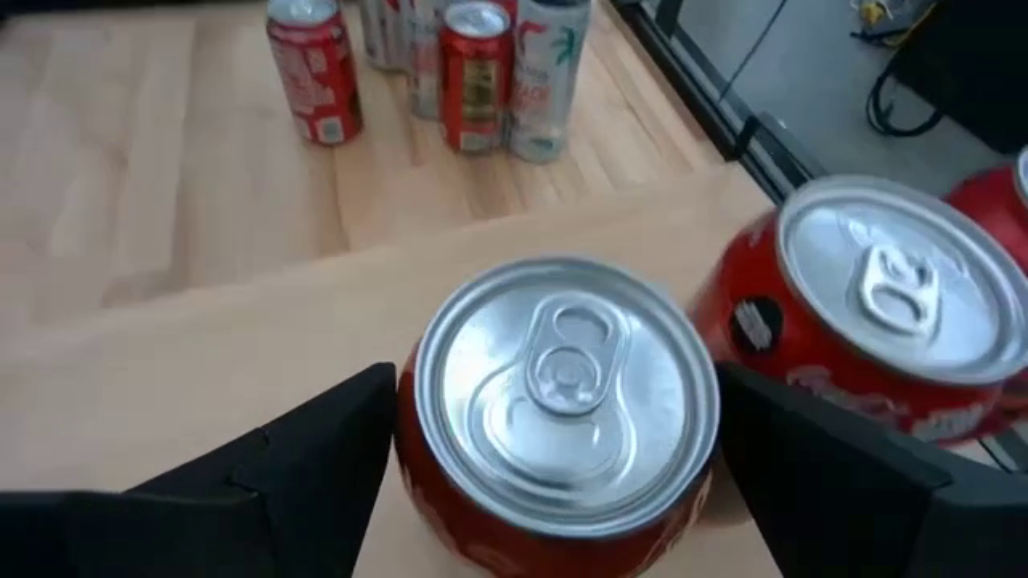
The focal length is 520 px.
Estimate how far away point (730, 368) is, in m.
0.101
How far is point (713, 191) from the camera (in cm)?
30.3
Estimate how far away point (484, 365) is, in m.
0.093
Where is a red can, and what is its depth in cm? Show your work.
Position in the image: (561, 402)
Opposite edges: (399, 417), (718, 417)
Apparent size = 718 - 399 = 319 px
Real size ≈ 5.7 cm
Distance = focal length * real size / apparent size = 520 * 5.7 / 319 = 9.3 cm
